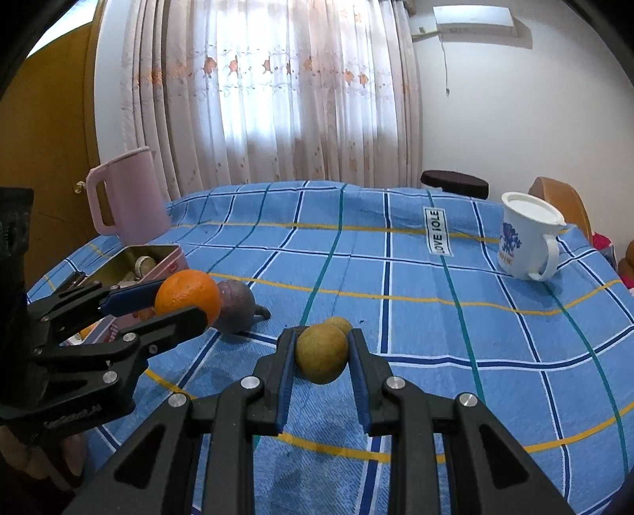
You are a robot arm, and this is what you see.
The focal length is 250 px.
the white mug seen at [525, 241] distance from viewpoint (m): 0.22
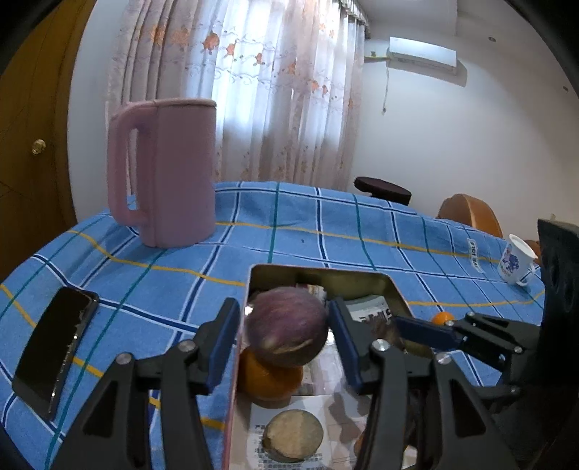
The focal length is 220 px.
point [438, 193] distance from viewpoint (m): 2.00
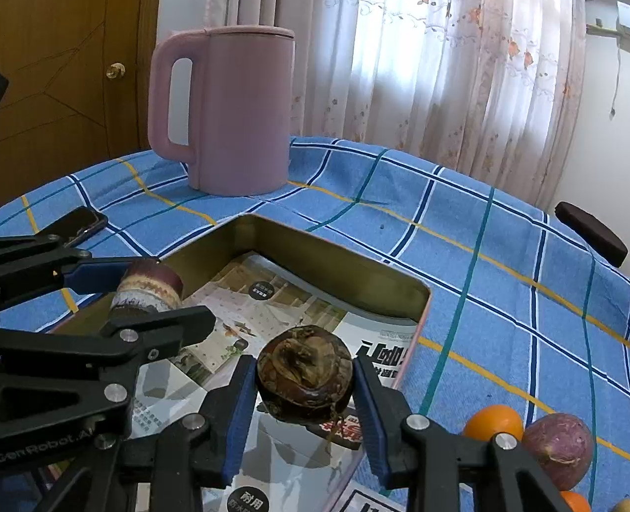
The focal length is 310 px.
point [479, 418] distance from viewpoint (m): 0.13
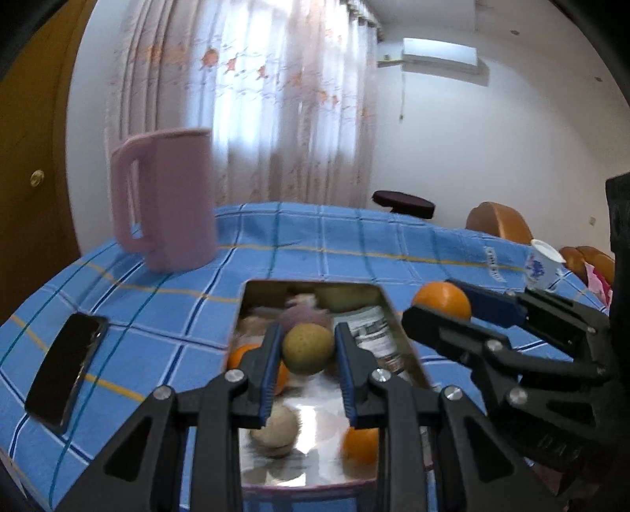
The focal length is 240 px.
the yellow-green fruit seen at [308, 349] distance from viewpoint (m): 0.11
